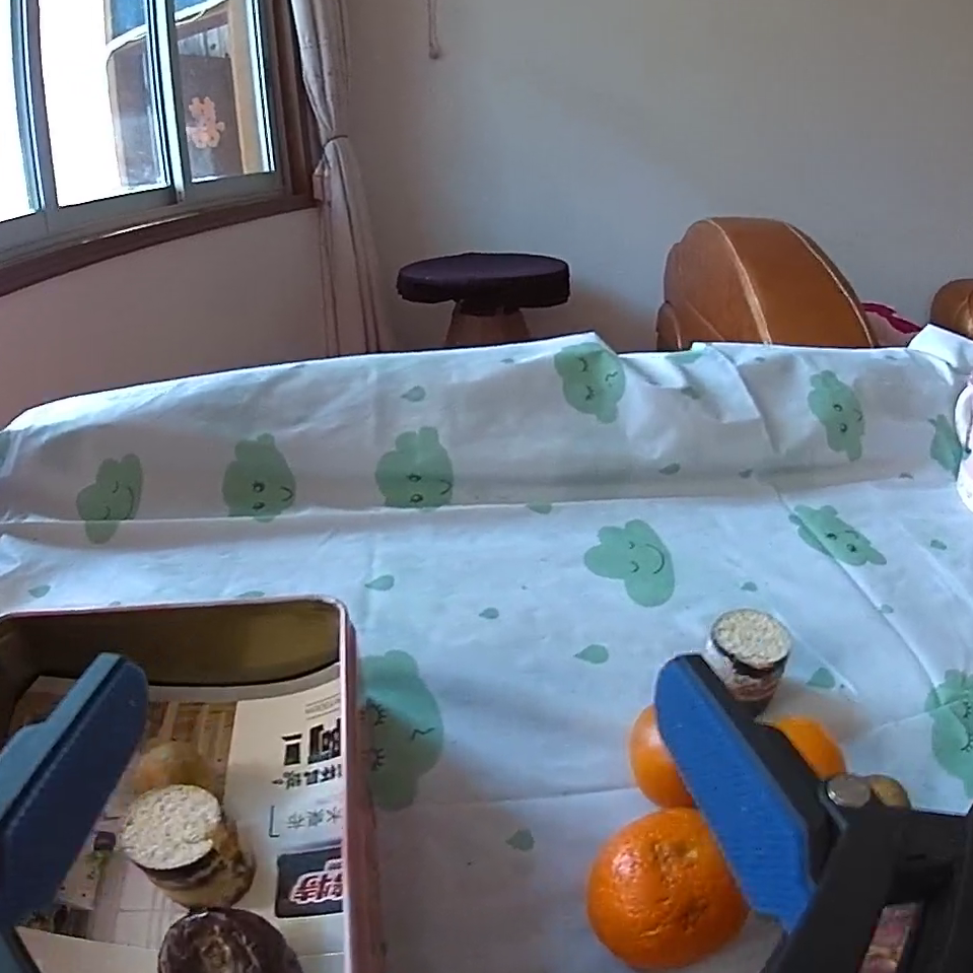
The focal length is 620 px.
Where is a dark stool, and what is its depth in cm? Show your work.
Position in the image: (481, 288)
Endpoints: (413, 302), (570, 293)
Span in pixels = sqrt((570 - 413)**2 + (302 - 293)**2) = 157 px
Real span ~ 52.3 cm
Depth = focal length * real span / span in pixels = 620 * 52.3 / 157 = 206.5 cm
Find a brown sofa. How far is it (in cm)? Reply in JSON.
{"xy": [762, 288], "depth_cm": 107.3}
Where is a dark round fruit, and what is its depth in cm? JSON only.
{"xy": [228, 967], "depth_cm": 11.3}
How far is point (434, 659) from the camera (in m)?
0.24
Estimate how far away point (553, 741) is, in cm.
20.0
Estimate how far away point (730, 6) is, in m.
1.55
